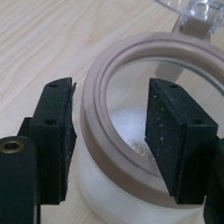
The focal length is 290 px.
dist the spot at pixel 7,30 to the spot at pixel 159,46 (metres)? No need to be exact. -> Somewhere around 0.17 m.
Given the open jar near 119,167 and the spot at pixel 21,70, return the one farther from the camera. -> The spot at pixel 21,70.
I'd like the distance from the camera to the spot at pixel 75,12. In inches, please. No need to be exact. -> Estimated at 11 in.
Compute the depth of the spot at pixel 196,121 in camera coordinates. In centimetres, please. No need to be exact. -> It's roughly 8 cm from the lens.
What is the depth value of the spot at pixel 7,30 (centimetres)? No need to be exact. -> About 25 cm.
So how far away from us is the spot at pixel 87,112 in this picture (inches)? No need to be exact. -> The depth is 4 in.
